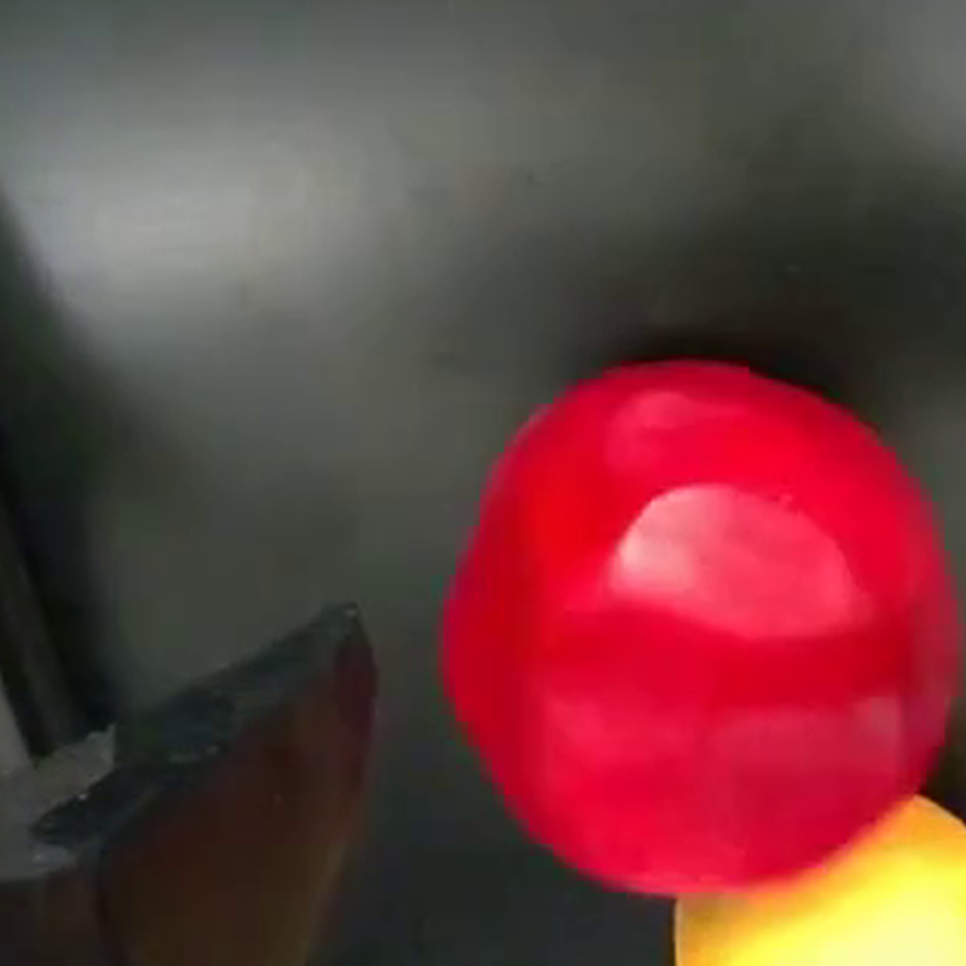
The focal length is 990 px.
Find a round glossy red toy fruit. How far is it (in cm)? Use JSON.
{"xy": [707, 643], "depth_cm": 10.9}
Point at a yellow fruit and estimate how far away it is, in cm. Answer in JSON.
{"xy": [897, 933], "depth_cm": 13.9}
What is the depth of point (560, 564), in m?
0.111
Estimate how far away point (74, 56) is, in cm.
15.1
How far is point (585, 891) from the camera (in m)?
0.206
